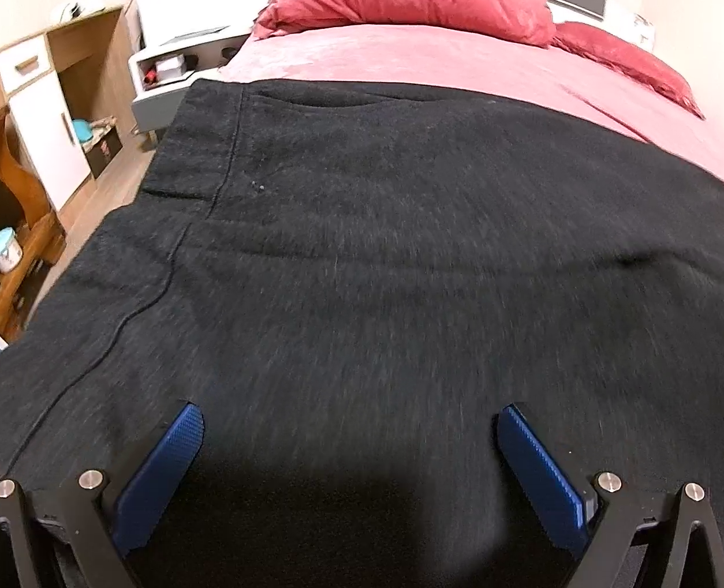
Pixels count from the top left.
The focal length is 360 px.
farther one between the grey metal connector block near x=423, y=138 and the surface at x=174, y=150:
No grey metal connector block visible.
the surface at x=244, y=32 depth estimate (centimetres):
107
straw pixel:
No straw visible.
